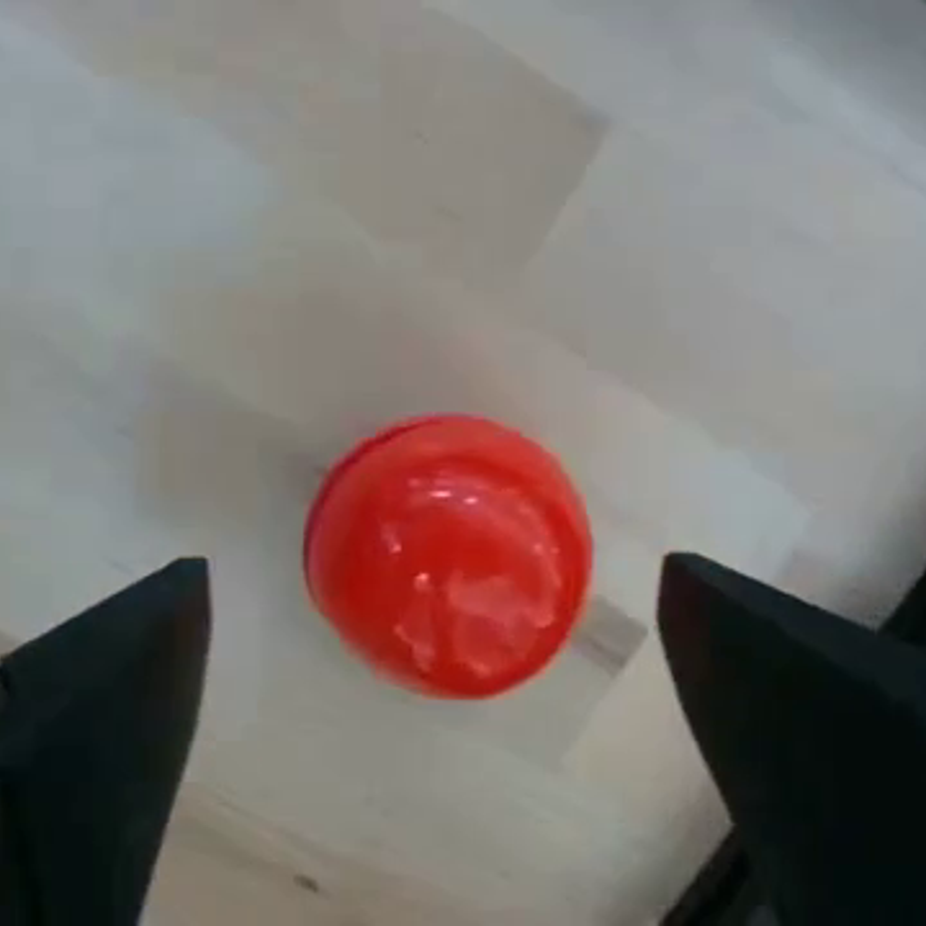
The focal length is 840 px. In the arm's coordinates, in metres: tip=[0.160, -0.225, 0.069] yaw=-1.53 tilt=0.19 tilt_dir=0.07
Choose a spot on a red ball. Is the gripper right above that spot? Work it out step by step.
Red ball: at (446, 523)
Spot straight below the gripper: (437, 525)
Gap right in the image ≈ 0.001 m
Gap up in the image ≈ 0.000 m
Image right, in the arm's axes = (cos(yaw), sin(yaw)) = (cos(-1.53), sin(-1.53)) = (0.041, -0.999)
Image up, in the arm's axes = (-sin(yaw), cos(yaw)) = (0.999, 0.041)
Move = gap right × image right + gap up × image up = 0.001 × (0.041, -0.999) + 0.000 × (0.999, 0.041) = (0.000, -0.001) m
Goal = tip + move = (0.160, -0.225) + (0.000, -0.001) = (0.160, -0.226) m
Distance to move = √(0.000² + (-0.001)²) = 0.001 m
Lined up (within 0.02 m)? 0.001 < 0.02, so yes
